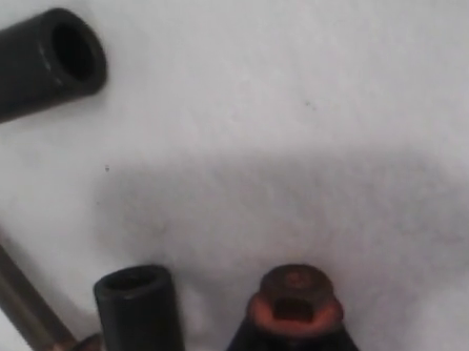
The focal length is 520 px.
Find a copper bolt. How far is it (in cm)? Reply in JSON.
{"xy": [297, 305], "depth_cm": 10.2}
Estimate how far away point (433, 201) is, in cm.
9.5
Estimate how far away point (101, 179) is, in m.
0.115
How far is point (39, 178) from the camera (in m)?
0.120
